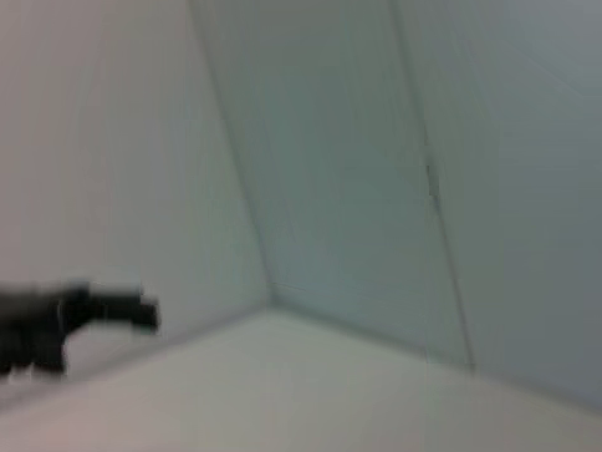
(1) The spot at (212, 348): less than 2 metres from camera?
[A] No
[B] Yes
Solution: [B]
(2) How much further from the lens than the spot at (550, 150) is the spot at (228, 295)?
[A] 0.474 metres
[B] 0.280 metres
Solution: [A]
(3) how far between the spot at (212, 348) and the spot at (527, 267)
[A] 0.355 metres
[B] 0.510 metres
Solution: [B]
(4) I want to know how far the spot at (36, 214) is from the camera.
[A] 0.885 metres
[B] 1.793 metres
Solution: [A]
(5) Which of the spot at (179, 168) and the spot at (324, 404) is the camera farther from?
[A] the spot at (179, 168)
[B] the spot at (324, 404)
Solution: [A]
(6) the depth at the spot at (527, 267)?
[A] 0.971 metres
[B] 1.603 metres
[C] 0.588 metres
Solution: [C]
